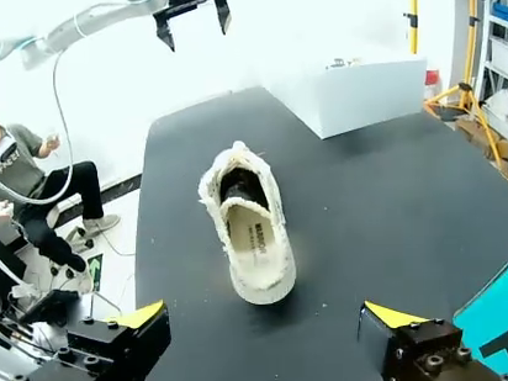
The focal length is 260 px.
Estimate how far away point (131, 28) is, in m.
1.013
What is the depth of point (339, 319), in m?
0.264
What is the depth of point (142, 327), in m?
0.084
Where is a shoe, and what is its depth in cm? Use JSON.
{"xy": [238, 189], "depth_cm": 33.3}
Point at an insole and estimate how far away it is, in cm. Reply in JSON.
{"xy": [253, 238], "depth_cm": 32.5}
